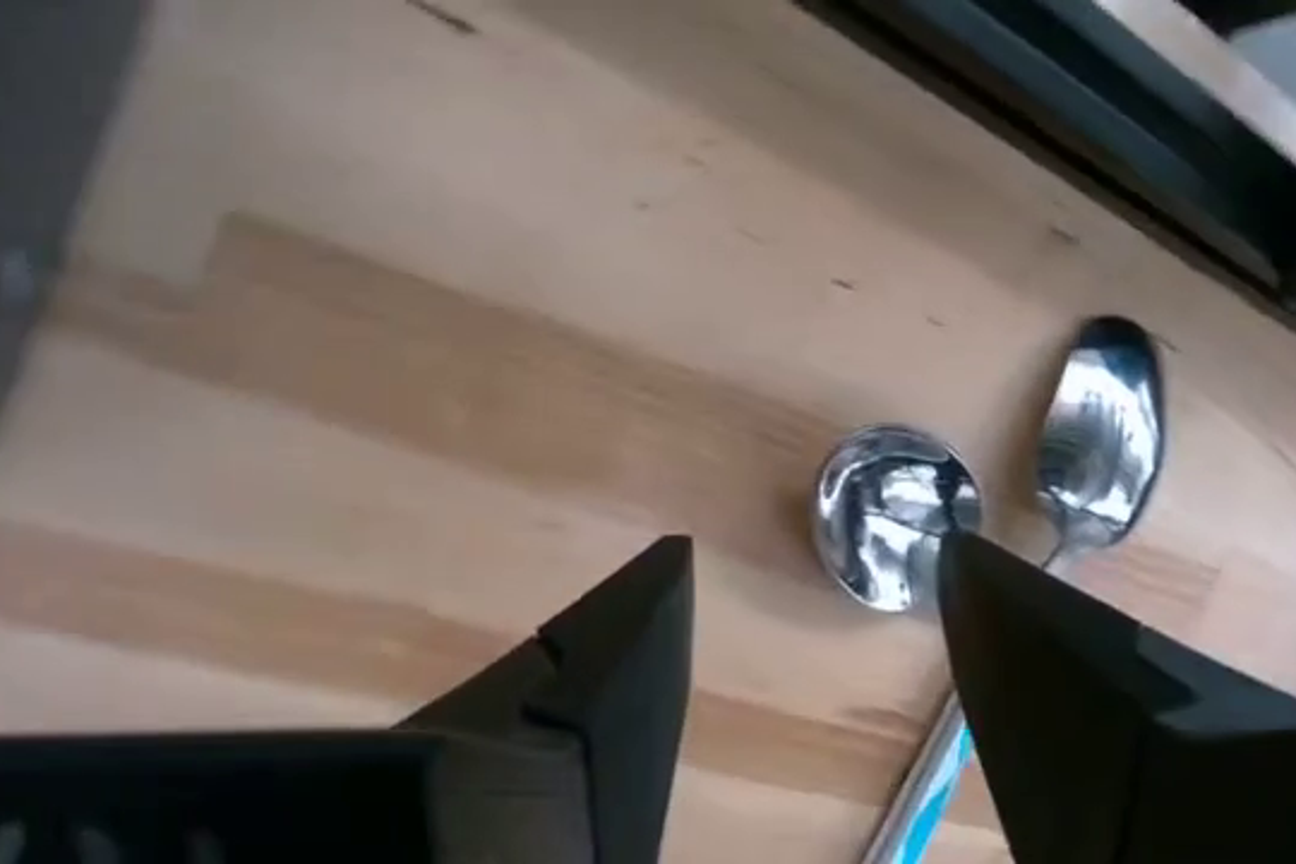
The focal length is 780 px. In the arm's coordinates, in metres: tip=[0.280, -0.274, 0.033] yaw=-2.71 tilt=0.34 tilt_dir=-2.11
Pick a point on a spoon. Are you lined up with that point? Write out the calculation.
Spoon: pixel (896, 495)
Spot straight below the gripper: (733, 485)
Error right in the picture ≈ 0.029 m
Error up in the picture ≈ -0.001 m
Picture right, in the arm's axes = (cos(yaw), sin(yaw)) = (cos(-2.71), sin(-2.71)) = (-0.908, -0.418)
Picture up, in the arm's axes = (-sin(yaw), cos(yaw)) = (0.418, -0.908)
Move = error right × picture right + error up × picture up = 0.029 × (-0.908, -0.418) + (-0.001) × (0.418, -0.908) = (-0.027, -0.011) m
Target = tip + move = (0.280, -0.274) + (-0.027, -0.011) = (0.253, -0.285) m
Length of the move = √((-0.027)² + (-0.011)²) = 0.029 m
Lined up (within 0.02 m)? 0.029 ≥ 0.02, so no
